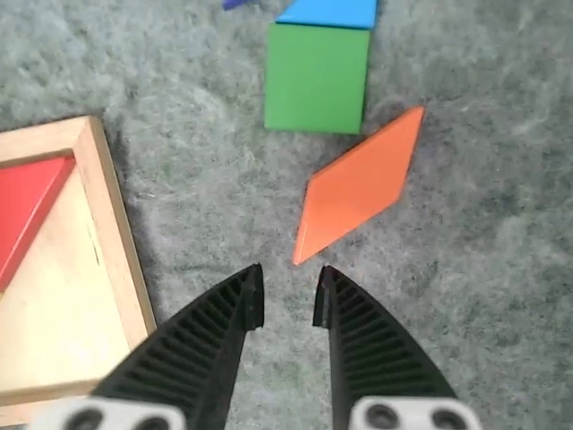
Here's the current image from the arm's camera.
the orange parallelogram at (358, 184) depth = 152 millimetres.
the orange parallelogram at (358, 184) ↔ the green square at (318, 78) distance = 41 millimetres.
estimated depth of the green square at (318, 78) = 144 millimetres.
the spot at (471, 322) depth (from camera) = 169 millimetres.
depth offset the spot at (126, 236) relative to the spot at (360, 371) = 76 millimetres.
camera range to the spot at (467, 376) = 174 millimetres.
spatial distance the spot at (126, 236) to the spot at (3, 30) = 93 millimetres.
the spot at (3, 30) camera distance = 154 millimetres.
